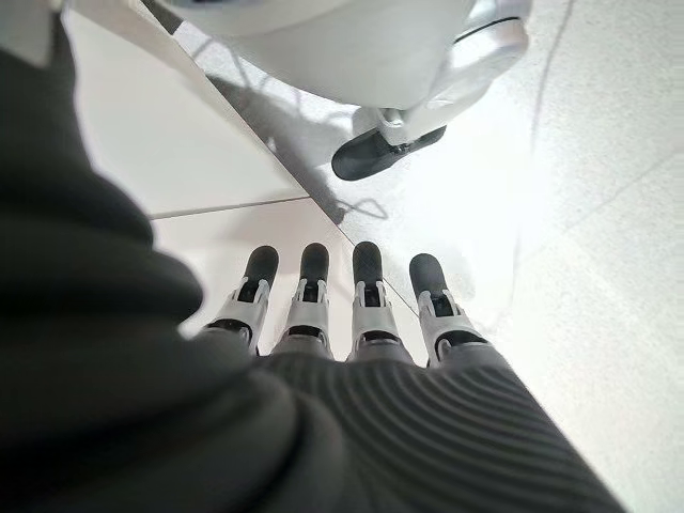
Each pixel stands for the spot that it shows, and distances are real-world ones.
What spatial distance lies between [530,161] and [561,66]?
13.0 centimetres

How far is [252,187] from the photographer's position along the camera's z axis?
1.085 feet

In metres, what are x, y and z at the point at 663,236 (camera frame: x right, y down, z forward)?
(0.486, -0.034, 0.436)

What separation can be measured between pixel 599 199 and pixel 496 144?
16.1 centimetres

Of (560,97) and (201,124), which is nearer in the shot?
(201,124)

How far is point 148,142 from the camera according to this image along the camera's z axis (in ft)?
0.749

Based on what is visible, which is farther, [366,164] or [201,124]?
[366,164]

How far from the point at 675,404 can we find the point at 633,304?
0.569 feet

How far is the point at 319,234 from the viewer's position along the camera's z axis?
386 millimetres

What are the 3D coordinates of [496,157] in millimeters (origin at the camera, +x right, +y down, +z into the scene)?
(268, -153, 472)

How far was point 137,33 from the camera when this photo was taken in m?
0.365

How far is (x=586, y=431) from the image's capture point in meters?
0.503

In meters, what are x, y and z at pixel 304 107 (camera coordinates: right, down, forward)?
(-0.019, -0.244, 0.506)

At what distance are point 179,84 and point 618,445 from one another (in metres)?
0.809

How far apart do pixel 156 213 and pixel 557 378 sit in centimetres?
61.2

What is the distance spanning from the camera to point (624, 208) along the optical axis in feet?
1.456

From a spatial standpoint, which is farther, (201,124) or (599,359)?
(599,359)

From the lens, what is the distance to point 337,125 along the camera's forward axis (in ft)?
1.651

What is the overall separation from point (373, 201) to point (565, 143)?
0.911 feet

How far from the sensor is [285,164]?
53.3 centimetres

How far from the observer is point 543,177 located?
46.3 centimetres
